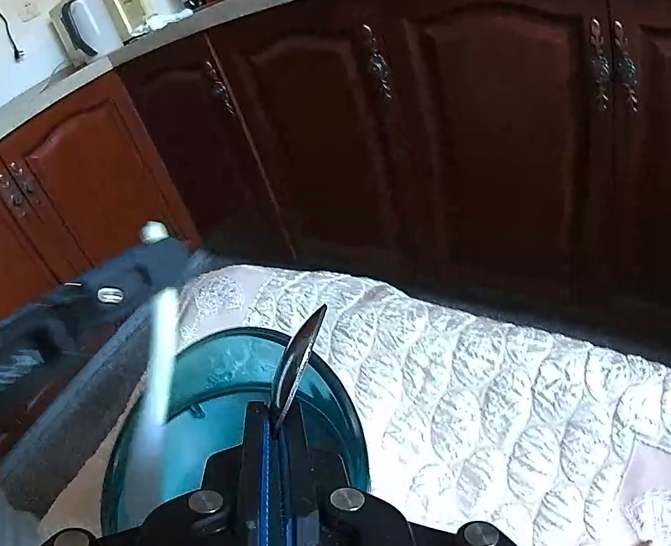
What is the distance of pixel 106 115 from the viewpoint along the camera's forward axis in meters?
1.02

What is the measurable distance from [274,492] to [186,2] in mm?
1384

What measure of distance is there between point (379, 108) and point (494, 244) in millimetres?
362

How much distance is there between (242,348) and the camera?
0.590 feet

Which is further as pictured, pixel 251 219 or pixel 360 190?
pixel 251 219

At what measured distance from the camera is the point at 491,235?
86.1 cm

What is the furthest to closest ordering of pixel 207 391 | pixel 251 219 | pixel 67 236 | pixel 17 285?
pixel 251 219 → pixel 67 236 → pixel 17 285 → pixel 207 391

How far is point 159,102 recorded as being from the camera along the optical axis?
3.407 feet

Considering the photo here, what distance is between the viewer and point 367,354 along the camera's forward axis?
28.0 centimetres

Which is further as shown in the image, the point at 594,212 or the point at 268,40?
the point at 268,40

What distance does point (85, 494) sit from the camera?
26.8 centimetres

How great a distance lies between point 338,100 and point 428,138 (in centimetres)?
19.3

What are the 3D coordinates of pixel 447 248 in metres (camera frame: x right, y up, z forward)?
(0.253, 0.056, 0.950)

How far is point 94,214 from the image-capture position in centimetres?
105.3

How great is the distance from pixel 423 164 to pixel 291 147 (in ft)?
1.02

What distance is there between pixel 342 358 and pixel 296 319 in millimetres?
50

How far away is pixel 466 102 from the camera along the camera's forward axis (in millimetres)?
697

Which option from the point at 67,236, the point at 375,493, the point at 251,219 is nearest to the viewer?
the point at 375,493

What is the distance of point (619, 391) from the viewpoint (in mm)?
202

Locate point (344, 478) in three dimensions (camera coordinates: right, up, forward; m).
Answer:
(0.003, -0.045, 0.088)

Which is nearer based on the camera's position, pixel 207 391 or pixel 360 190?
pixel 207 391

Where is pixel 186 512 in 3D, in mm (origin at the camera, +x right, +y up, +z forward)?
(-28, -46, 70)

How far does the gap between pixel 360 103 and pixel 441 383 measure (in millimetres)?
675
